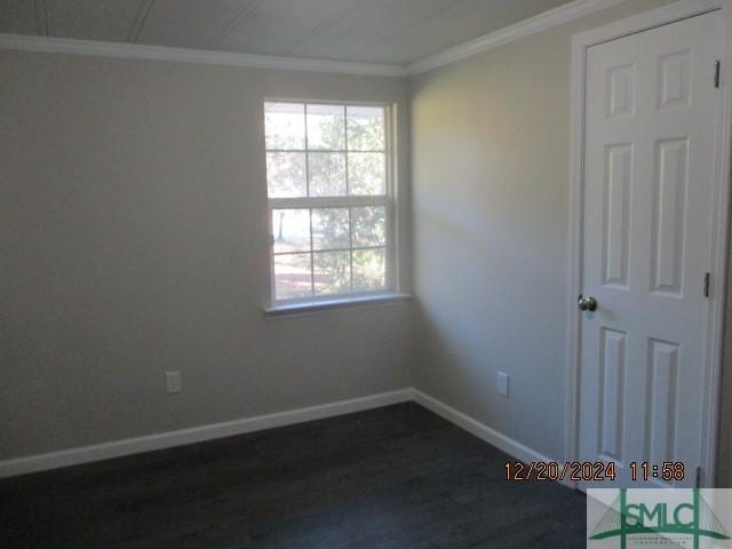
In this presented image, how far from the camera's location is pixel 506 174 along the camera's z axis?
3152 millimetres

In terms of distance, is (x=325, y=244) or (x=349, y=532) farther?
(x=325, y=244)

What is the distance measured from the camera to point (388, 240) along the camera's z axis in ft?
13.3

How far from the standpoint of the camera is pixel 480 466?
3.16 m

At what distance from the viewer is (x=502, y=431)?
3361mm

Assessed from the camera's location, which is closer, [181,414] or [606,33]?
[606,33]

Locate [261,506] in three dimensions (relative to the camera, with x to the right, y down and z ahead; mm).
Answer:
(-487, 1078, 2805)

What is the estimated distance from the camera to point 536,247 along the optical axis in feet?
9.86

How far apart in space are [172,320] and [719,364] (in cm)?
269

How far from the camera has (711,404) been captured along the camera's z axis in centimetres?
222

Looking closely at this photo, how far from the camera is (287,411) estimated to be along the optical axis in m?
3.79

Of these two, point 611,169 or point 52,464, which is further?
point 52,464

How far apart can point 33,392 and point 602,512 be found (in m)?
2.86

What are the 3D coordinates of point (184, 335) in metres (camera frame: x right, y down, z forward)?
(-1.04, 0.35, 3.47)

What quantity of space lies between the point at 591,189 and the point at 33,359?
2.89 metres

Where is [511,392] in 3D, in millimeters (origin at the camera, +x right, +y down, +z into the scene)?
(791, 642, 3270)

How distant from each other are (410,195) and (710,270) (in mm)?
2129

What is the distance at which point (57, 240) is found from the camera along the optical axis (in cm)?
312

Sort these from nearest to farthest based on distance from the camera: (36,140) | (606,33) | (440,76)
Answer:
1. (606,33)
2. (36,140)
3. (440,76)

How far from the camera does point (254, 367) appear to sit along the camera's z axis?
3.68 m

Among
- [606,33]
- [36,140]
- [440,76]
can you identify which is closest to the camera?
[606,33]

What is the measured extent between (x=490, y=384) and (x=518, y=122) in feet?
4.76

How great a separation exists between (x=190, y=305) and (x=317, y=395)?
100cm
